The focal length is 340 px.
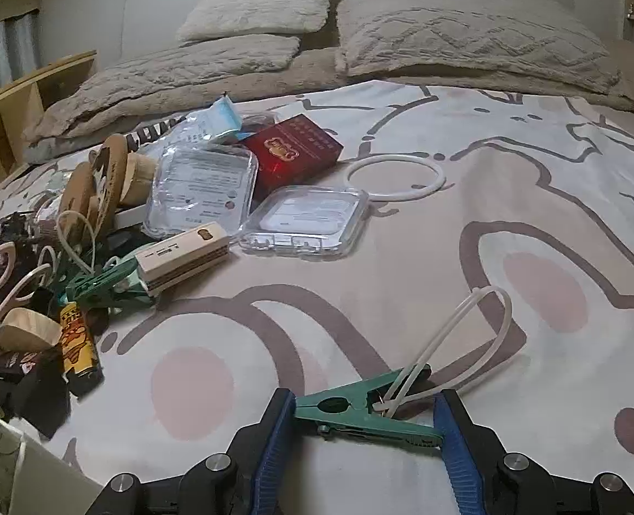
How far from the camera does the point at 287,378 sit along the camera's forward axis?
12.8 cm

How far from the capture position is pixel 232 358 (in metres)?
0.141

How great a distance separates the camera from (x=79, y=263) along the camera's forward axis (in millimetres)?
197

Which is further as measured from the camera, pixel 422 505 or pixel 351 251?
pixel 351 251

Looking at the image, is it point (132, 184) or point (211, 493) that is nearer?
point (211, 493)

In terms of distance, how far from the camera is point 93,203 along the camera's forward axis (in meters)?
0.228

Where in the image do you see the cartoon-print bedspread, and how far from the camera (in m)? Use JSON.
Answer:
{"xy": [555, 198], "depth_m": 0.207}

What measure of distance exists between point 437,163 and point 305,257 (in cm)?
15.9

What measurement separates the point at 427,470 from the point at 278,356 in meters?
0.076

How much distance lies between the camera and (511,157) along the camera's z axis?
0.273m

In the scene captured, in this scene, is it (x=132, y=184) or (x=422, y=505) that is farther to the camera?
(x=132, y=184)

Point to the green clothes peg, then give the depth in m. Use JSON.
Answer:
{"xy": [363, 413], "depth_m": 0.103}

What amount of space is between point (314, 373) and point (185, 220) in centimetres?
14.3

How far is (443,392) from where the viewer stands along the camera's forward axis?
100 mm

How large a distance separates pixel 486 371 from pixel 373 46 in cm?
67.9

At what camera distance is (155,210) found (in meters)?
0.211

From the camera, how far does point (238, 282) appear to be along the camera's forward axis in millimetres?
182

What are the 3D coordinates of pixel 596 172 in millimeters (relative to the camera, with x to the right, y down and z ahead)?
(262, -97, 238)

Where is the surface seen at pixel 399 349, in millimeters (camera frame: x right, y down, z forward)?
(33, 37, 129)
